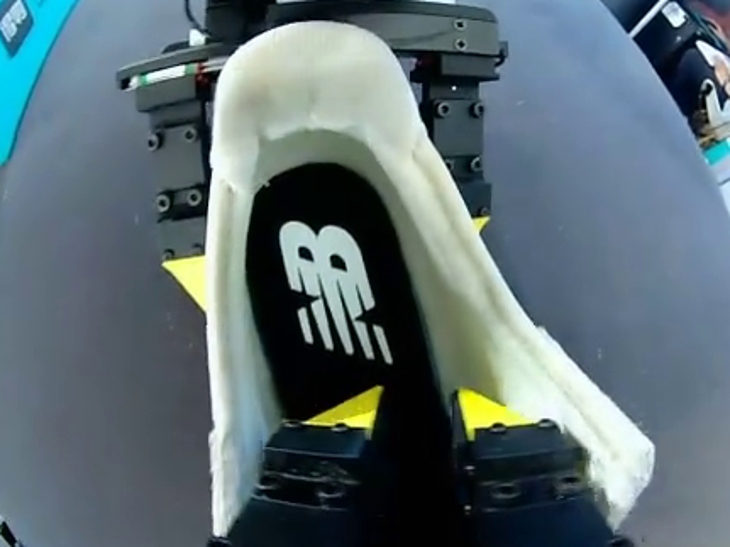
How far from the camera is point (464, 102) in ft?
0.368

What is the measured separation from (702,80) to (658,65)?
0.899ft

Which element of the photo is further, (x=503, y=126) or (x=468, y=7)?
(x=503, y=126)

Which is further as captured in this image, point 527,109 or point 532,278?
point 527,109

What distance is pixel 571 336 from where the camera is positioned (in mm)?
175

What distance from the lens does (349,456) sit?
0.250 ft

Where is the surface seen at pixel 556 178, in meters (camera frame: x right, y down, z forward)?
(0.121, -0.061, 0.200)

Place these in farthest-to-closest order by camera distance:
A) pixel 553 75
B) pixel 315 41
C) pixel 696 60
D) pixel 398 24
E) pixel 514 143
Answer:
pixel 696 60 → pixel 553 75 → pixel 514 143 → pixel 398 24 → pixel 315 41

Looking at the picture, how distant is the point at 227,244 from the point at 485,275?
6.2 cm

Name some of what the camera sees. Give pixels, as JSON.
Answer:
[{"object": "black insole", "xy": [326, 329]}]

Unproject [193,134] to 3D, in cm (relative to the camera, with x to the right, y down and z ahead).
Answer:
(-5.6, -4.2, 9.9)

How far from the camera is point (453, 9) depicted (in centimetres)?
8.8

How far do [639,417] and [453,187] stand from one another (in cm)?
20.7

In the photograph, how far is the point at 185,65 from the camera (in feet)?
0.295

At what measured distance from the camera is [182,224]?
10.6 cm

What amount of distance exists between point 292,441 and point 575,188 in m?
0.218

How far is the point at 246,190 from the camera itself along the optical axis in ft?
0.263

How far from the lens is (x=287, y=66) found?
0.208ft
